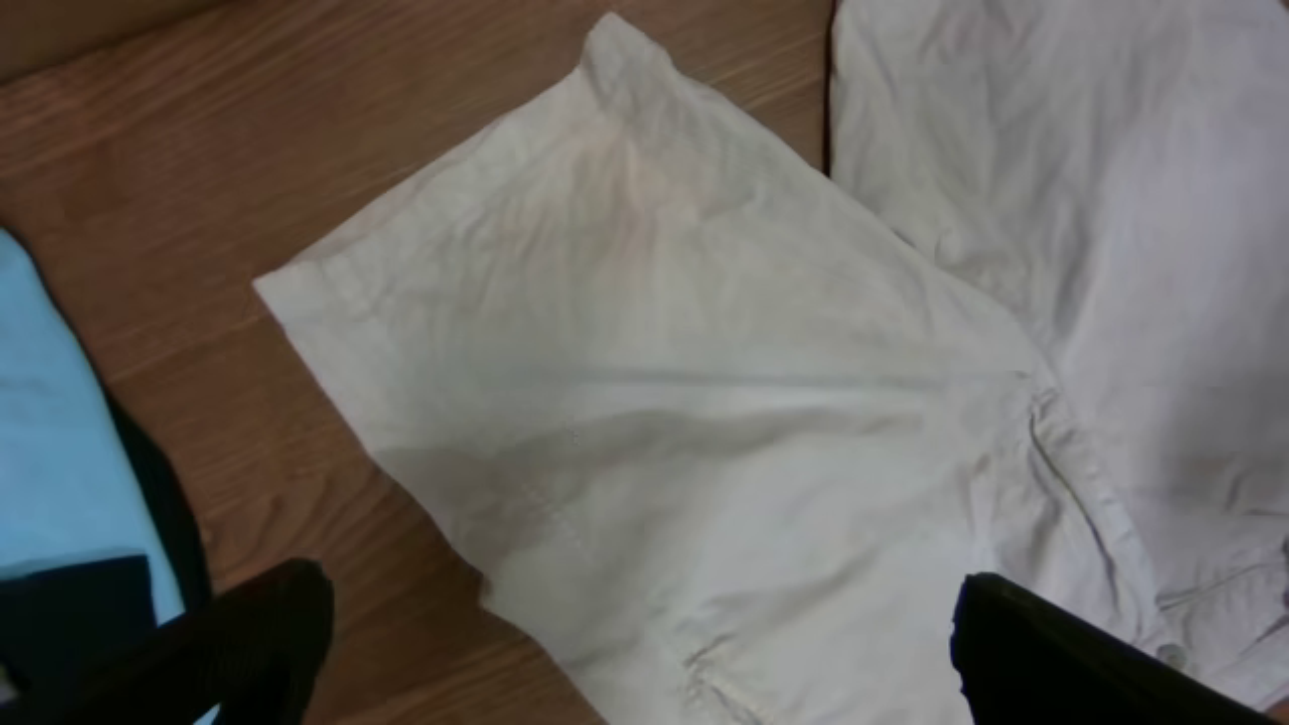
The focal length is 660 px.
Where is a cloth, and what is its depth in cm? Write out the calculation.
Location: (718, 423)
Edge pixels: (504, 618), (954, 278)
Size in the image = sqrt((954 - 504)^2 + (618 - 278)^2) = 564 px
Physical size ≈ 31.9 cm
Distance from the camera = focal length * physical size / size in the image = 660 * 31.9 / 564 = 37.3 cm
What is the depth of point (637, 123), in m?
0.365
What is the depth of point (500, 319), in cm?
35.7
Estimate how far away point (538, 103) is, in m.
0.361
